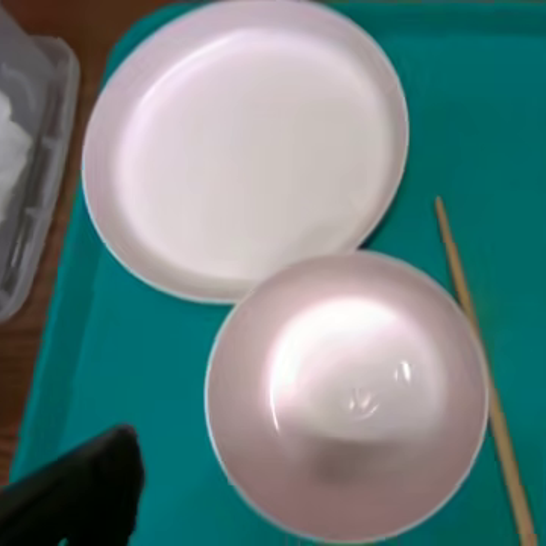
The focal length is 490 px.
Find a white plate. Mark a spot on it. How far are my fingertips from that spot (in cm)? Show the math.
Where the fingertips would meet: pixel (343, 451), depth ≈ 9.5 cm
White plate: pixel (249, 129), depth ≈ 29.5 cm
Forward = object depth − fingertip depth = 29.5 − 9.5 = 20.0 cm
Right of the fingertips ≈ -5.7 cm
Down from the fingertips ≈ -11.9 cm
Distance = √(forward² + right² + down²) = √(20.0² + (-5.7)² + (-11.9)²) = 24.0 cm
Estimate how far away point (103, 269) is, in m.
0.286
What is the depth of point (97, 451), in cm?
8.0
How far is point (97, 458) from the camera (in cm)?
7.9
